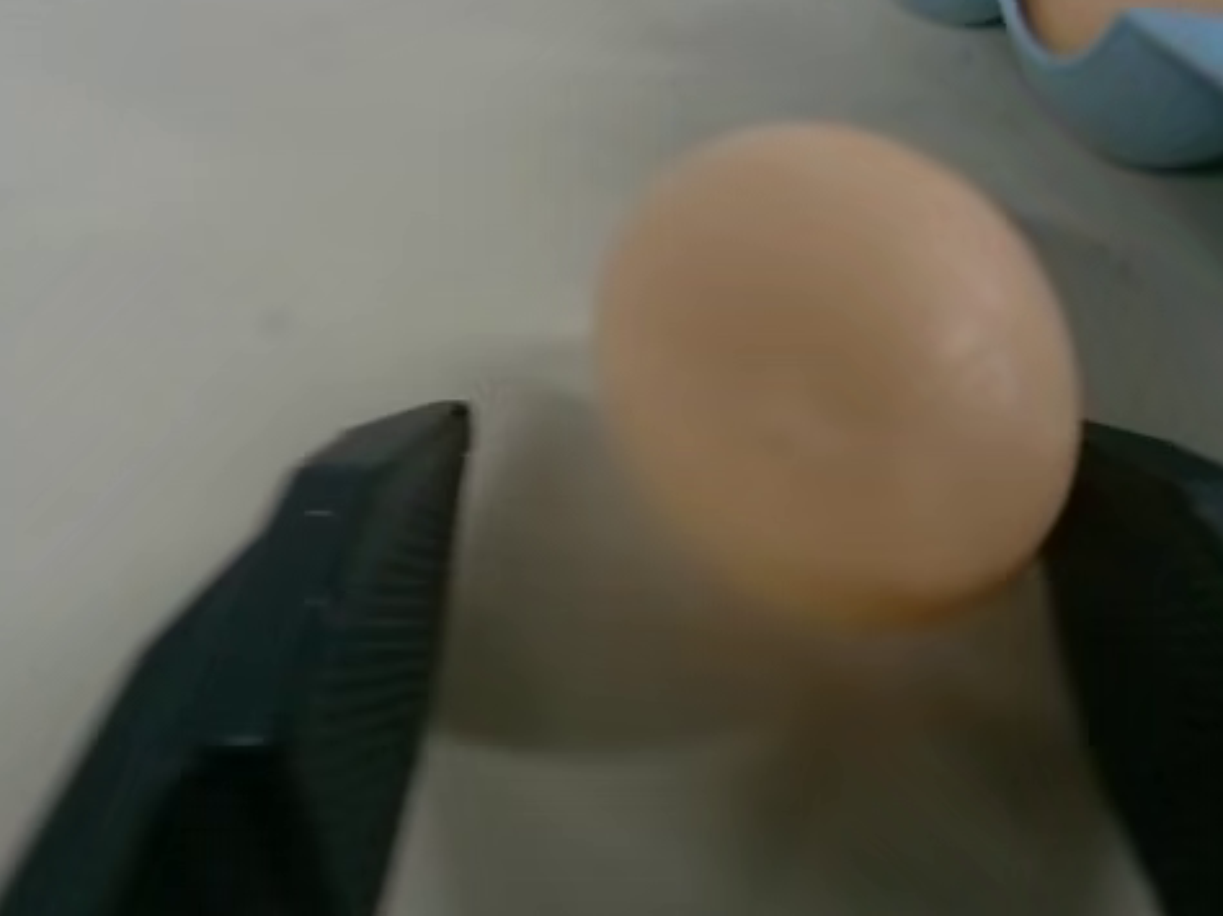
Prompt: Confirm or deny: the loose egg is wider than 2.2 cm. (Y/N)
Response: Y

